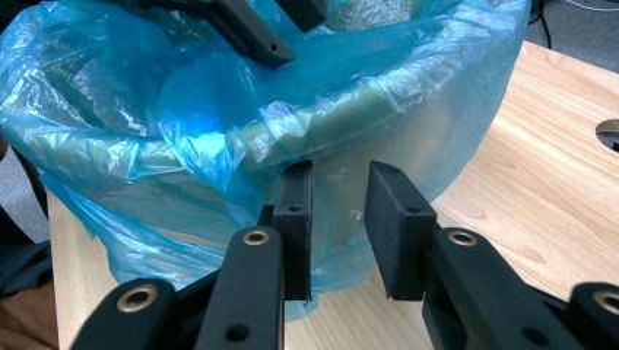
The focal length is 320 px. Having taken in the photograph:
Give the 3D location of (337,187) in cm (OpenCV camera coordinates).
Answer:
(1.1, 0.5, 12.4)

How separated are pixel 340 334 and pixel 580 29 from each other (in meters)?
1.788

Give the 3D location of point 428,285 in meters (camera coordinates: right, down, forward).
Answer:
(0.028, 0.026, 0.075)

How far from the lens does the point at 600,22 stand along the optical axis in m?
1.377

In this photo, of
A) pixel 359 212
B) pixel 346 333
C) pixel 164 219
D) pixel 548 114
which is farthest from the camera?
pixel 548 114

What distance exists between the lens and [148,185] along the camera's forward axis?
0.096 m

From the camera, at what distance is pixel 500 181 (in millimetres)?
287

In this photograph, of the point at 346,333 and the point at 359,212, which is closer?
the point at 359,212

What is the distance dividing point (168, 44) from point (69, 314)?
24.9 cm

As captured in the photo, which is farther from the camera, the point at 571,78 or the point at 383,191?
the point at 571,78

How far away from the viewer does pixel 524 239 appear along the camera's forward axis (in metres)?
0.251

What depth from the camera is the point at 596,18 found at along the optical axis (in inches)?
55.16

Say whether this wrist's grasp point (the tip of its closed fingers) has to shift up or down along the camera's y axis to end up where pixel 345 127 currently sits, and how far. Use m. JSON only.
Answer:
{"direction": "up", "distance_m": 0.021}

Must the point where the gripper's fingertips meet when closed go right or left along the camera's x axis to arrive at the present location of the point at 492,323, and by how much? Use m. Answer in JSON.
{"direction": "right", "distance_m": 0.019}

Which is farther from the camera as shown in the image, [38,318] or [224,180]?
[38,318]

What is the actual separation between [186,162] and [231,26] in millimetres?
85

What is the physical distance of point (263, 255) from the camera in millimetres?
64

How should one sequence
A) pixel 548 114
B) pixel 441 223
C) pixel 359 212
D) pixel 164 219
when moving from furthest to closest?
pixel 548 114
pixel 441 223
pixel 359 212
pixel 164 219

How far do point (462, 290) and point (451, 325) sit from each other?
1.5cm

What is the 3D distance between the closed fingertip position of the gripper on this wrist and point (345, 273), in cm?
7.3

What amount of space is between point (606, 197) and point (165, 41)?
0.360 meters

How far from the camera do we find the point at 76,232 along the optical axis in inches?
13.08

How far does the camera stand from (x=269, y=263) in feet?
0.203

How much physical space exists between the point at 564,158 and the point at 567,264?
10.9 centimetres

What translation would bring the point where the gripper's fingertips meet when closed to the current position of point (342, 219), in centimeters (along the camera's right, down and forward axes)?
(0.6, 1.3, 2.5)

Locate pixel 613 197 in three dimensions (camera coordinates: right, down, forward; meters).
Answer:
(0.252, 0.019, 0.260)

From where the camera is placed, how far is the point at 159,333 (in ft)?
0.169
